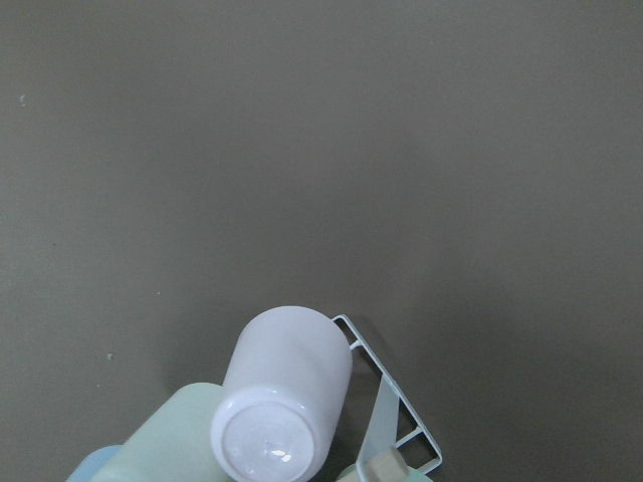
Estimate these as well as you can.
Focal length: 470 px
Query: How far does the surface at column 578, row 342 sit from the surface at column 434, row 405?
a: 4.5 in
b: 2.8 in
Result: a
Query: i need the depth for the surface at column 563, row 91
a: 8.8 in
b: 3.5 in
c: 13.9 in
d: 5.6 in
Result: c
Query: depth of the surface at column 207, row 283
a: 23.8 in
b: 15.7 in
Result: b
Query: Which is closest to the camera between the surface at column 434, row 405 and the surface at column 58, row 232?
a: the surface at column 58, row 232
b: the surface at column 434, row 405
Result: b
